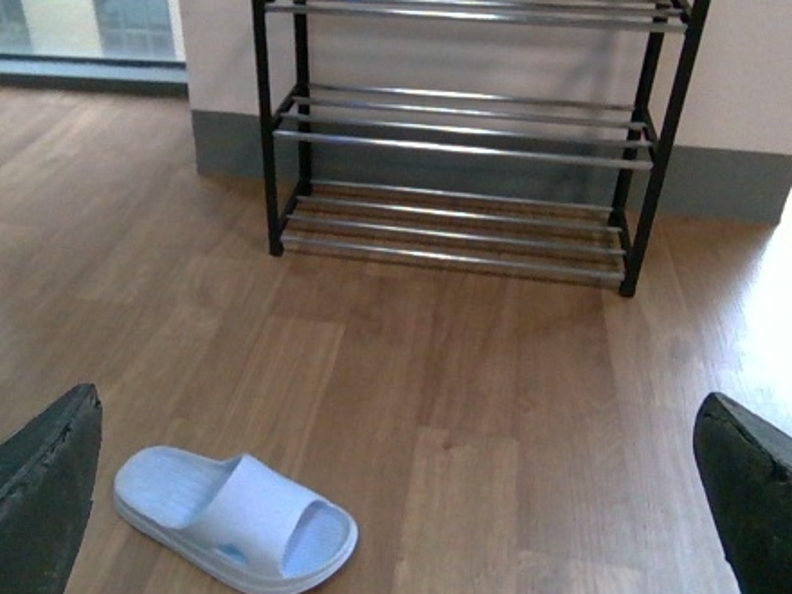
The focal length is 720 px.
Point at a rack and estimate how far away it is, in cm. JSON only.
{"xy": [582, 242], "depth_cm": 111.9}
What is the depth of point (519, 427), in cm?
78.5
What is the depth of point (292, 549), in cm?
64.8
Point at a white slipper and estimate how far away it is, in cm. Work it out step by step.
Pixel: (258, 530)
Opposite edges: (203, 568), (262, 465)
Apparent size = sqrt((262 - 203)**2 + (568 - 465)**2) = 119 px
Physical size ~ 10.3 cm
Distance = focal length * physical size / apparent size = 720 * 10.3 / 119 = 62.3 cm
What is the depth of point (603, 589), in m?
0.631
